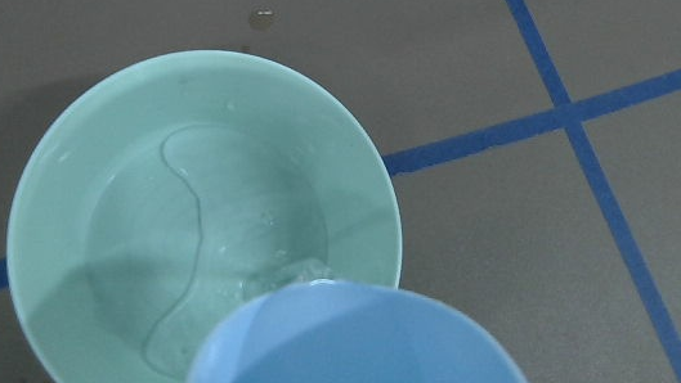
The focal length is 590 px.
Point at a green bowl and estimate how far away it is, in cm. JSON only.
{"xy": [206, 180], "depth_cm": 22.7}
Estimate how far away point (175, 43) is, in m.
0.250
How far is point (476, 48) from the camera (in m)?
0.283
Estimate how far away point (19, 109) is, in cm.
22.7
